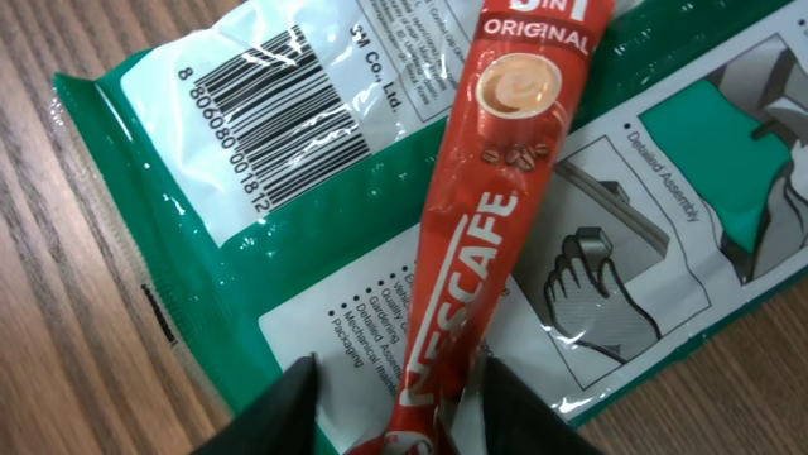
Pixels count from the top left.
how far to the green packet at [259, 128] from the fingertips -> I estimate 6.7 centimetres.
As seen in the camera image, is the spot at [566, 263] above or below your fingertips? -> The spot at [566, 263] appears above the fingertips in the camera image.
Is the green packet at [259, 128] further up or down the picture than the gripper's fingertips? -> In the picture, the green packet at [259, 128] appears further up.
